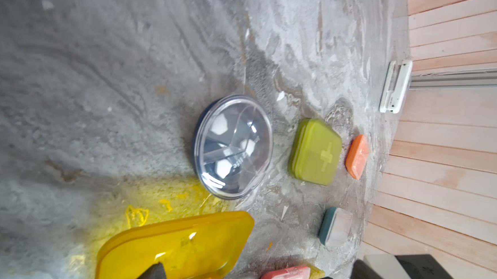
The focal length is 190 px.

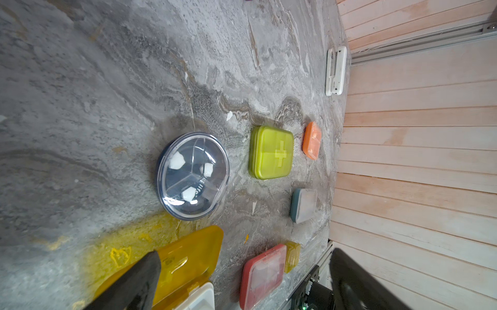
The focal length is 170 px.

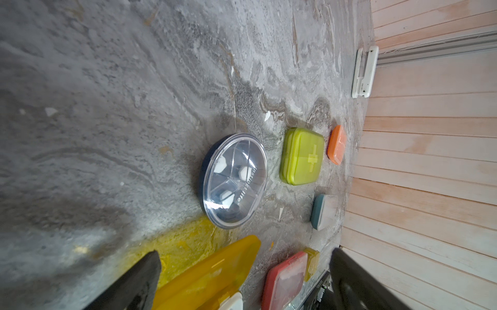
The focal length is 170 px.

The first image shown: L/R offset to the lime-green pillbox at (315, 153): 6.9 cm right.
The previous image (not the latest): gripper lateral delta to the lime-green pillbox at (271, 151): 3.7 cm right.
